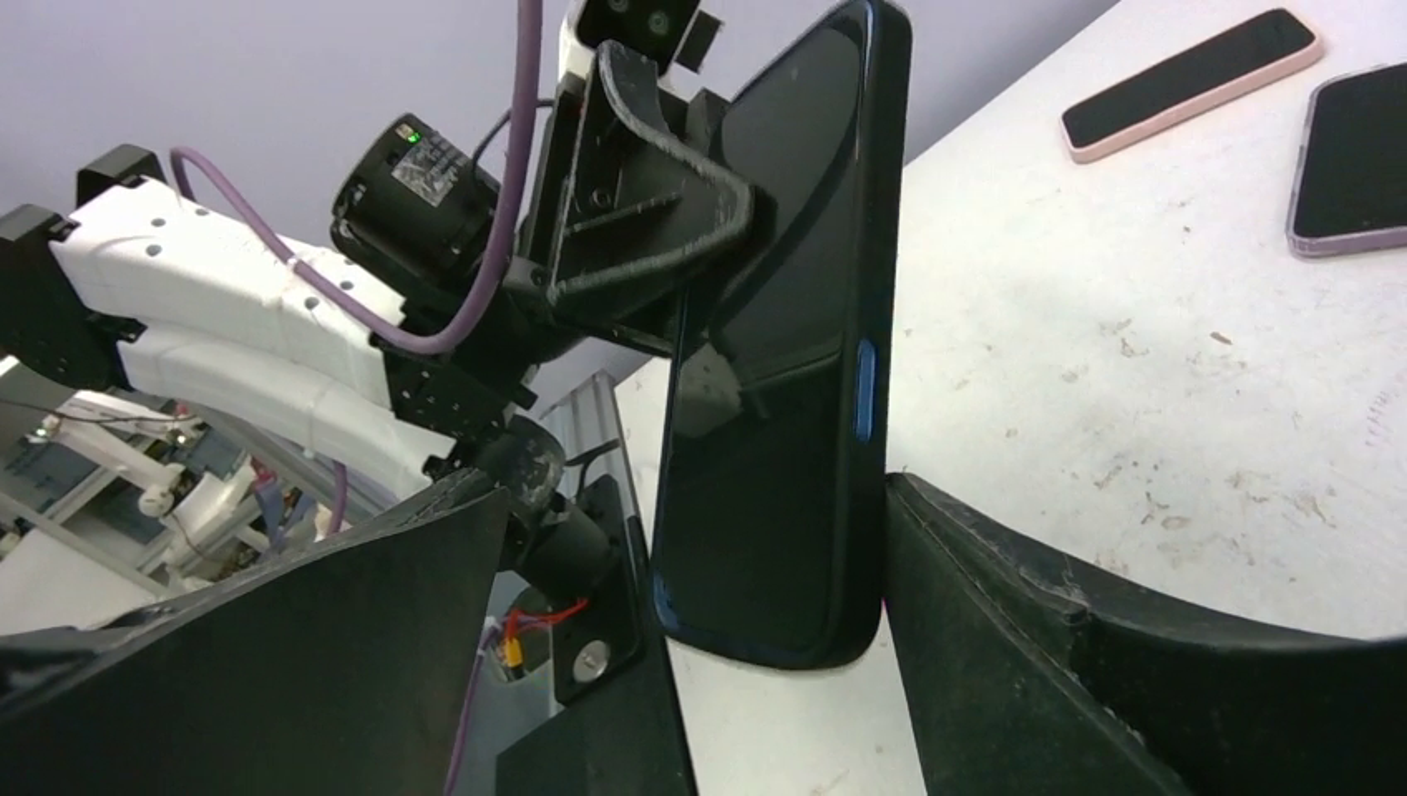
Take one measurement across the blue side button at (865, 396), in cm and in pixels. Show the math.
Real span ≈ 2.0 cm
Opposite edges: (863, 441), (868, 340)
Apparent span = √((868 − 863)² + (441 − 340)²) = 101 px
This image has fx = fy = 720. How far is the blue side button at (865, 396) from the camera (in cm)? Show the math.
Distance = focal length × real span ÷ apparent span = 720 × 2.0 ÷ 101 = 14.3 cm
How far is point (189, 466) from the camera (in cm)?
131.0
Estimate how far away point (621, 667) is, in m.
0.449
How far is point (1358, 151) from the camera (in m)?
0.374
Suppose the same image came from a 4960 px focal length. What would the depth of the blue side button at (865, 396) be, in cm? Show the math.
Distance = focal length × real span ÷ apparent span = 4960 × 2.0 ÷ 101 = 98.2 cm
